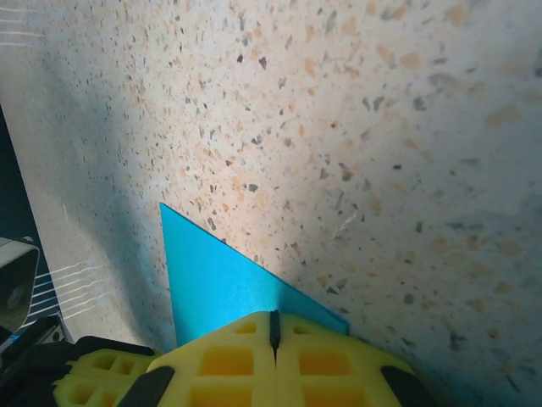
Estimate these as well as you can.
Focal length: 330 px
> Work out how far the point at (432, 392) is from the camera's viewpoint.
It's roughly 6.3 centimetres from the lens.
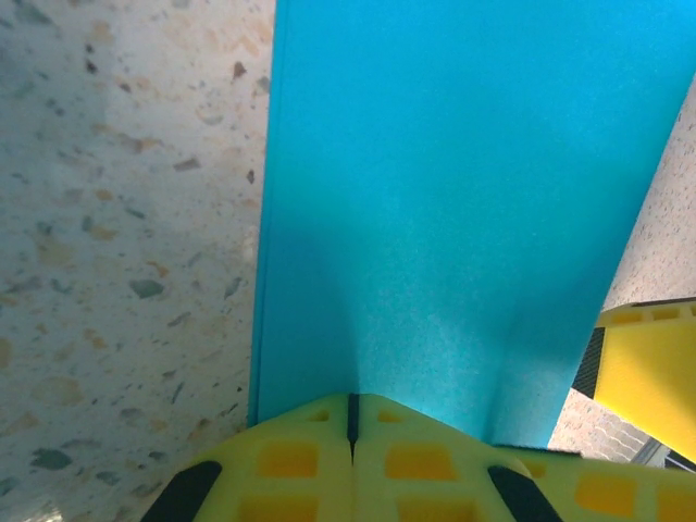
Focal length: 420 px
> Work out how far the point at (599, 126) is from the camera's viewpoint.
It's roughly 12.6 centimetres from the lens.
